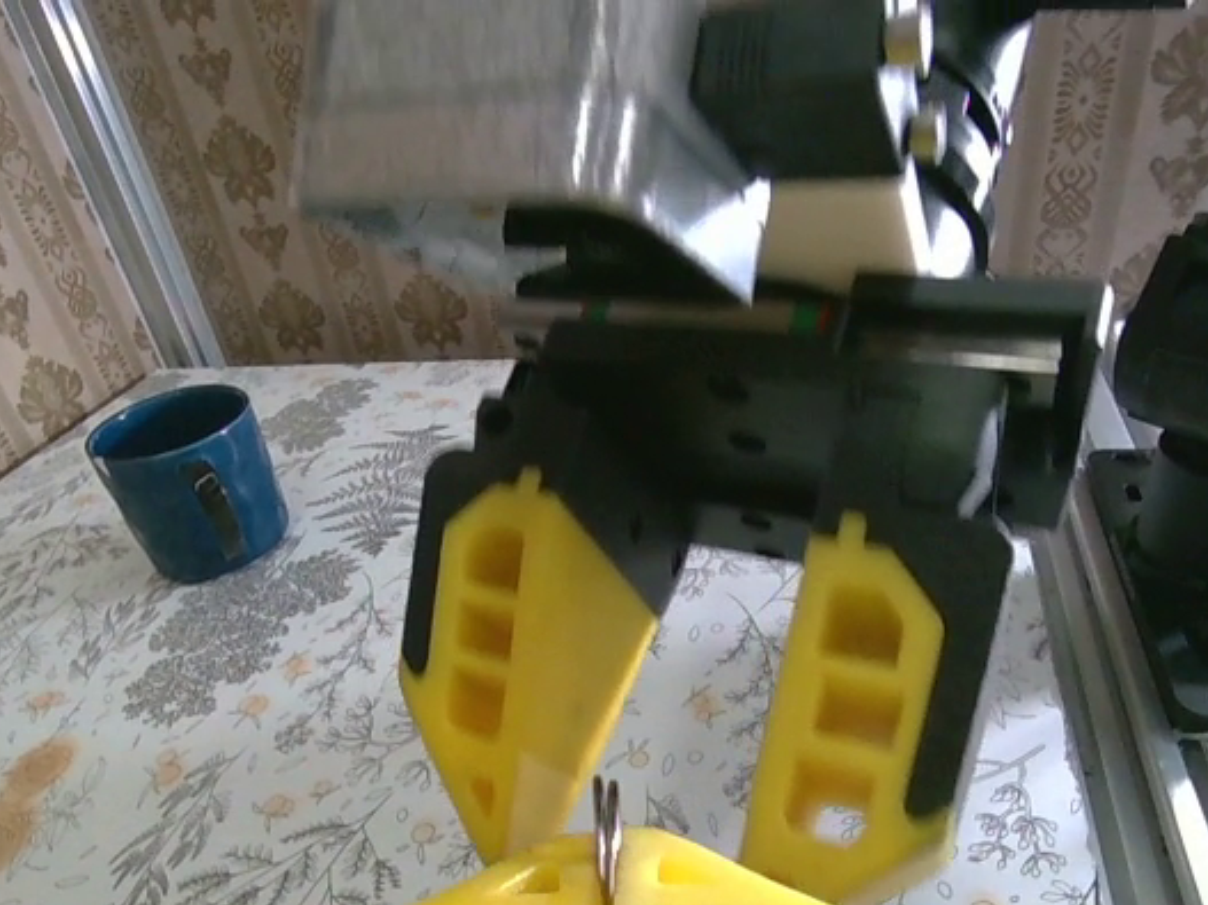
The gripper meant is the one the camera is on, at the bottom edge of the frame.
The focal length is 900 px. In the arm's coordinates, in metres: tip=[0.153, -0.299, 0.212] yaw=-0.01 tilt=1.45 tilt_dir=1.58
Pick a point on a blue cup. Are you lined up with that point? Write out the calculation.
Blue cup: at (193, 477)
Spot straight below the gripper: below the image
Offset right in the image ≈ -0.233 m
Offset up in the image ≈ 0.352 m
Image right, in the arm's axes = (cos(yaw), sin(yaw)) = (cos(-0.01), sin(-0.01)) = (1.000, -0.010)
Image up, in the arm's axes = (-sin(yaw), cos(yaw)) = (0.010, 1.000)
Move = offset right × image right + offset up × image up = -0.233 × (1.000, -0.010) + 0.352 × (0.010, 1.000) = (-0.229, 0.354) m
New position = tip + move = (0.153, -0.299) + (-0.229, 0.354) = (-0.076, 0.055) m
Distance to move = √((-0.229)² + 0.354²) = 0.422 m
Lined up (within 0.02 m)? 0.422 ≥ 0.02, so no
